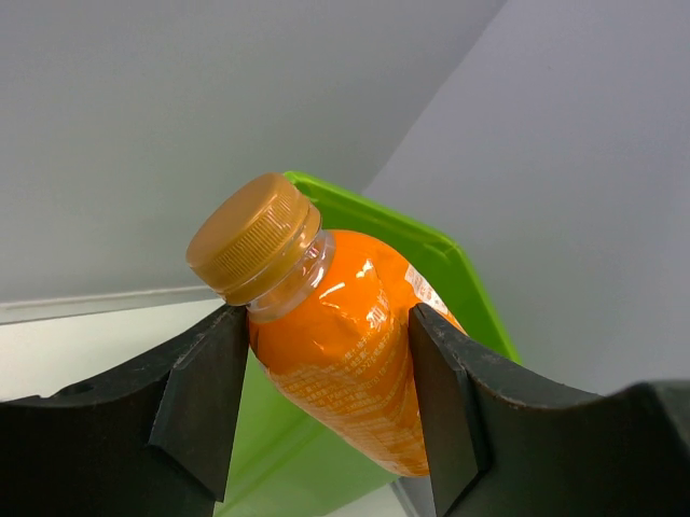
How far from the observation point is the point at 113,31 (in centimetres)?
39.7

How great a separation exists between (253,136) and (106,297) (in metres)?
0.358

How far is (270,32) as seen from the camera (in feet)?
1.570

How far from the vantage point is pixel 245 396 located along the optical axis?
1.397 ft

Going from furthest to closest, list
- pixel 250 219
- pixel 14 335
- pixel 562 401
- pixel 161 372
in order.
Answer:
1. pixel 14 335
2. pixel 250 219
3. pixel 161 372
4. pixel 562 401

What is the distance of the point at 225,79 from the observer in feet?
1.622

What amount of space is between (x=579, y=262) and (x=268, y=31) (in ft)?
1.591

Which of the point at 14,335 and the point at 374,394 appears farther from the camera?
the point at 14,335

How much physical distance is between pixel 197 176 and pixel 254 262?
52.1cm

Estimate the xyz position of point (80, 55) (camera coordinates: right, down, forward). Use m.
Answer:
(-0.255, -0.200, 0.398)

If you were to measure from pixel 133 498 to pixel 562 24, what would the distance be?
0.694 meters

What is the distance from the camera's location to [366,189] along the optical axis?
32.44 inches

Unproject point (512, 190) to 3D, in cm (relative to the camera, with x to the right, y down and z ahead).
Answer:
(24.3, -11.0, 62.0)

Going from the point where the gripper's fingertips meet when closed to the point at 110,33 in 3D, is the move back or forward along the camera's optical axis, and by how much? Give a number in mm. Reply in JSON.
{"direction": "forward", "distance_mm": 247}

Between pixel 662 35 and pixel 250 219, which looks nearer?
pixel 250 219

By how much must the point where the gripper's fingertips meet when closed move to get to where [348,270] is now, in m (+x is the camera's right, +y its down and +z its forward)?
(0.006, -0.014, -0.017)

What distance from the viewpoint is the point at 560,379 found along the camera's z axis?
22.98 inches

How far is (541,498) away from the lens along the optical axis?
5.8 centimetres

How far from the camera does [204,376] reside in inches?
4.01

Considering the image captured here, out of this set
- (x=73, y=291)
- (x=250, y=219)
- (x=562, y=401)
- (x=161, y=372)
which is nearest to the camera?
(x=562, y=401)

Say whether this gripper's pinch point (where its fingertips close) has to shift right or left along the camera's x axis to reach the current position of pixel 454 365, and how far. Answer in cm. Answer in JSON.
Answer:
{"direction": "right", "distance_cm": 2.9}

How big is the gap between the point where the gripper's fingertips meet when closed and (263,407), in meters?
0.275

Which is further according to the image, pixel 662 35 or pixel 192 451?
pixel 662 35

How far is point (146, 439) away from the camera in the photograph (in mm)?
74

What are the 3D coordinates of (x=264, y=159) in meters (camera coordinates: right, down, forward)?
(-0.125, -0.157, 0.630)

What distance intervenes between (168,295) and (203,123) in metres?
0.346

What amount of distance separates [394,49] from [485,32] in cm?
16.5
